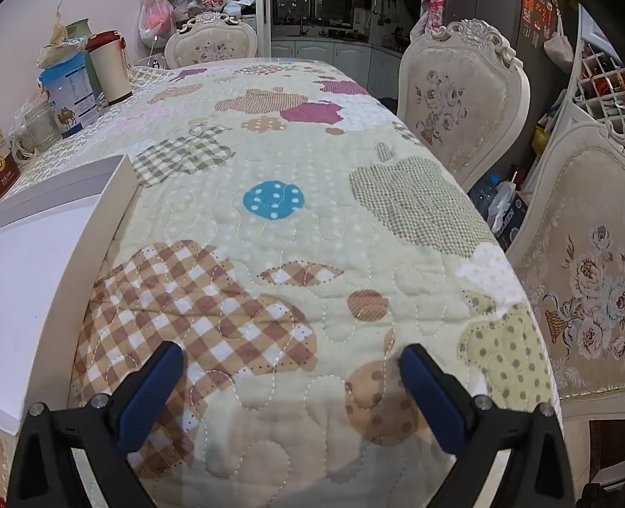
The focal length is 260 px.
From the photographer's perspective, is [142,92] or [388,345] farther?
[142,92]

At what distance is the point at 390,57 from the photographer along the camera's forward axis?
1.963 meters

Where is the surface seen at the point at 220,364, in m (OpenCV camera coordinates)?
(-0.040, 0.048, 0.102)

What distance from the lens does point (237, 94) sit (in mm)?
344

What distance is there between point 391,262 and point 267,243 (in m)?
0.071

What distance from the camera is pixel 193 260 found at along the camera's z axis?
13.6 cm

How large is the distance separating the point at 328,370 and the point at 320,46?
10.803 ft

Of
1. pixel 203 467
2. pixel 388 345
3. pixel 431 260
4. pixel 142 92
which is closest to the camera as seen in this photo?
pixel 203 467

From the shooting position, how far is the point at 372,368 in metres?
0.106

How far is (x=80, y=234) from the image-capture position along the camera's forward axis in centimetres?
10.2

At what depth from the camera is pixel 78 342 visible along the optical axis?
9.4 cm

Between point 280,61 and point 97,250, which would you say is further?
point 280,61

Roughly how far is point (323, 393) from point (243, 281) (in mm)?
68

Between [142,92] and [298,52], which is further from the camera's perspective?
[298,52]

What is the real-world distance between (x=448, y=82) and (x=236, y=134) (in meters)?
0.600

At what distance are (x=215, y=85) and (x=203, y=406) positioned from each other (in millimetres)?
505

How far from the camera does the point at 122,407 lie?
0.054 m

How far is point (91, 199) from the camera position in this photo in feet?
0.551

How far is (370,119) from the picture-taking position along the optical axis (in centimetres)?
28.6

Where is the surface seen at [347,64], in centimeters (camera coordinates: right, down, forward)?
(46.9, -224.6, 249.3)

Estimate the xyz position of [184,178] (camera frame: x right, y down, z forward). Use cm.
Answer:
(-10.1, -6.2, 18.7)

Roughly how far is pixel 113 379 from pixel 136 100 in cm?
56.7

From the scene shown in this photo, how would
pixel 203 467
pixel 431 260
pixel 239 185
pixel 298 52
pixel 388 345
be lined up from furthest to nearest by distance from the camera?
pixel 298 52 > pixel 239 185 > pixel 431 260 > pixel 388 345 > pixel 203 467
